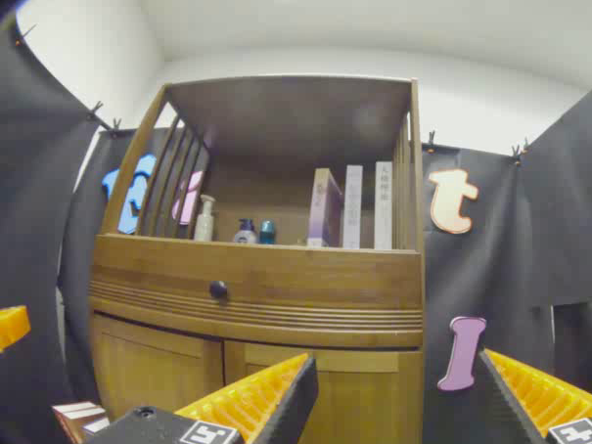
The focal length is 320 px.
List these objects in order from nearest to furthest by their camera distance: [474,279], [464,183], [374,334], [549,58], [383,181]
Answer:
1. [374,334]
2. [383,181]
3. [474,279]
4. [464,183]
5. [549,58]

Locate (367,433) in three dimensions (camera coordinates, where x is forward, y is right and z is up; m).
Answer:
(0.343, 0.073, -0.340)

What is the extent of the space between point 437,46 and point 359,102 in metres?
2.03

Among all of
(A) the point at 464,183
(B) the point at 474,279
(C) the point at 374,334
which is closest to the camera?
(C) the point at 374,334

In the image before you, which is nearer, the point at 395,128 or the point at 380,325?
the point at 380,325

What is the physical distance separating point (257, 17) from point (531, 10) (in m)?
2.09

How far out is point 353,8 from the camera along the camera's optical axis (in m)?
1.80

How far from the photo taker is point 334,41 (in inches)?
84.48

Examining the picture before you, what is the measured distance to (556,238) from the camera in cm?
79.1

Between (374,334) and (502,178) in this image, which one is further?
(502,178)

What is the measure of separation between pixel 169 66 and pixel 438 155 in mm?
2417

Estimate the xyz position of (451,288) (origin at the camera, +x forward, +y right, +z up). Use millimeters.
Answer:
(935, 514, -256)

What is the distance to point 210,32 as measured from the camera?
82.84 inches

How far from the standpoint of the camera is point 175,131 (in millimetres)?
832

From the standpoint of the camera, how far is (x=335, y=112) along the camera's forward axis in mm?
755

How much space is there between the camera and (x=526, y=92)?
5.985ft

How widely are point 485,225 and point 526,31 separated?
6.802ft

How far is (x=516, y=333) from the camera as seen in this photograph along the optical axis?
83.4 centimetres

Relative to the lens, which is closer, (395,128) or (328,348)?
(328,348)

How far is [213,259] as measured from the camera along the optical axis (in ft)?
1.52

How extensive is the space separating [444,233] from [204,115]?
899 millimetres

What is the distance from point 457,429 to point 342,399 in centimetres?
80.4

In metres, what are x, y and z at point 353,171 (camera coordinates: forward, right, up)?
(0.766, 0.141, 0.144)
